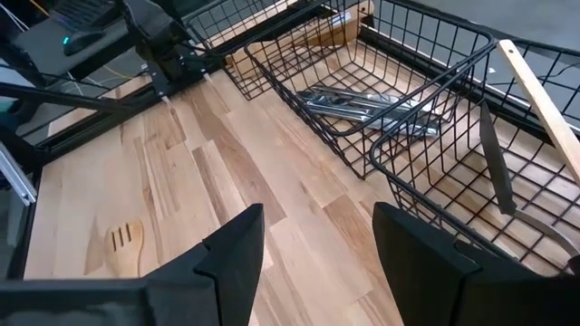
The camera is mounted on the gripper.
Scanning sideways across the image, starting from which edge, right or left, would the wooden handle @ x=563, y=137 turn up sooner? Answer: Right
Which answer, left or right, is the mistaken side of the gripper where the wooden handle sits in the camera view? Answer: Left
